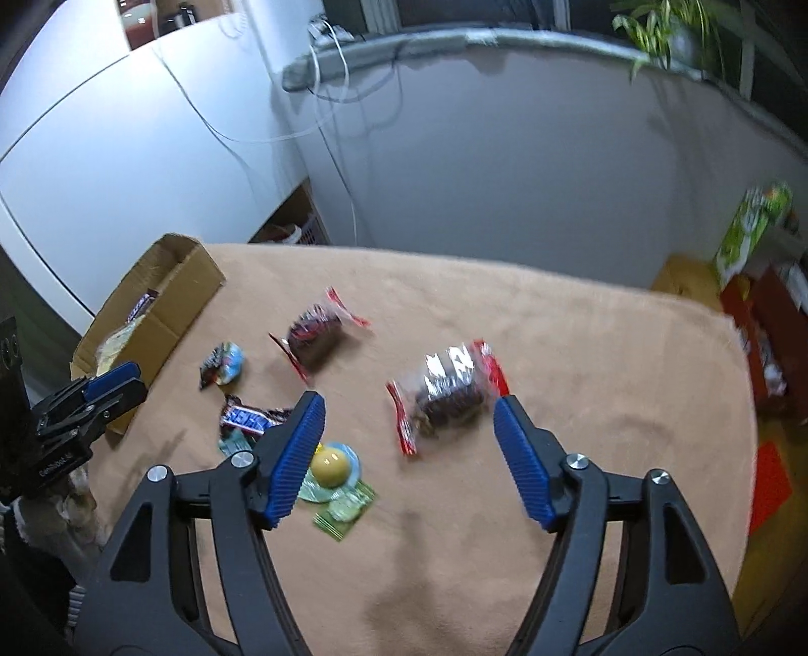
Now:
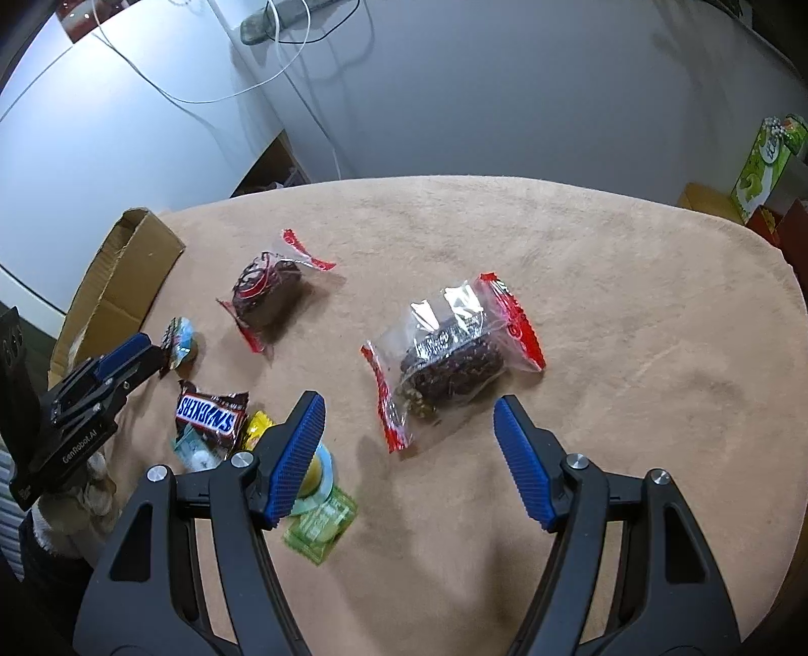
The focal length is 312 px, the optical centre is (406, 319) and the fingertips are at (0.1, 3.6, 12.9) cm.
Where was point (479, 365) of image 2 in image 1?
[468, 401]
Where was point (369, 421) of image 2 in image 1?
[389, 435]
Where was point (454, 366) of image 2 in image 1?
[452, 400]
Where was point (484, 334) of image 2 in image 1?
[472, 382]
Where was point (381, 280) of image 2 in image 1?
[402, 337]
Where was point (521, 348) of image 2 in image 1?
[497, 392]
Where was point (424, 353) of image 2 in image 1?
[433, 390]
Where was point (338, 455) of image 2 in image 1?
[363, 458]
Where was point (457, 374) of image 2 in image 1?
[454, 405]
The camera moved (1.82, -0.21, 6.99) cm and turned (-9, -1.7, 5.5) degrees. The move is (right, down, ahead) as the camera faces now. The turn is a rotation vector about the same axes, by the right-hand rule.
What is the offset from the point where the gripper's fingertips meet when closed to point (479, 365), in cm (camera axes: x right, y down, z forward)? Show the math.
Same point in image 1: (468, 401)
Lens distortion: too large to triangulate
Depth ≈ 12.5 cm
Right of the camera = (x − centre x) × depth / focal length = (479 − 406) × 12.5 / 312 = 2.9 cm
Down from the camera = (y − centre y) × depth / focal length = (365 − 319) × 12.5 / 312 = 1.8 cm
Offset = (right, down, depth) − fingertips = (2.9, 1.8, 12.5) − (0.1, 3.6, 12.9) = (2.8, -1.8, -0.4) cm
Would closing now pinch that exact spot? no
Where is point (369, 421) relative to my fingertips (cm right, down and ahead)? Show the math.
Same point in image 1: (389, 435)
Lens distortion: too large to triangulate
Depth ≈ 14.8 cm
Right of the camera ≈ -1.8 cm
Down from the camera ≈ 5.1 cm
Offset = (right, down, depth) − fingertips = (-1.8, 5.1, 14.8) − (0.1, 3.6, 12.9) = (-1.9, 1.5, 1.9) cm
Would closing now pinch that exact spot? no
